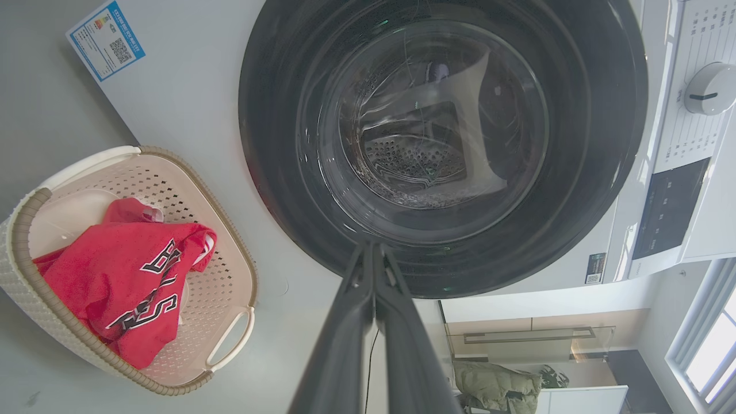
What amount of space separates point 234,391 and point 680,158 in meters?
0.80

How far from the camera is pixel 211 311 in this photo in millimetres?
428

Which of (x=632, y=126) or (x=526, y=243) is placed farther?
(x=526, y=243)

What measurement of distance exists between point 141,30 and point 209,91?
9.3cm

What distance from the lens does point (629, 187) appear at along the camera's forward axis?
322 mm

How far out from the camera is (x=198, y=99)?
1.100 ft

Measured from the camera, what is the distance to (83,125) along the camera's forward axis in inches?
14.24

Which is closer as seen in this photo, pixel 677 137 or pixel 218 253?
pixel 677 137

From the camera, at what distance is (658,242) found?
1.203 ft

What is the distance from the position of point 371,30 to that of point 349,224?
0.805ft

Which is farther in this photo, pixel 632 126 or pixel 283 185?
pixel 283 185

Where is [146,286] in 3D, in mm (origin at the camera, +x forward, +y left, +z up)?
(338, 275, -78)

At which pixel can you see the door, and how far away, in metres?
[276,173], 0.351 metres

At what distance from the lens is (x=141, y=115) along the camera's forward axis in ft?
1.14

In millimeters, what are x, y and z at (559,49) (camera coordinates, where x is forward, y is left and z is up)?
(254, -179, 163)

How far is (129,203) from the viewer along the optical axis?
349 millimetres

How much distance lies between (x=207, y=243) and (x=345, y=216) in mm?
198

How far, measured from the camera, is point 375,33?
0.966 feet
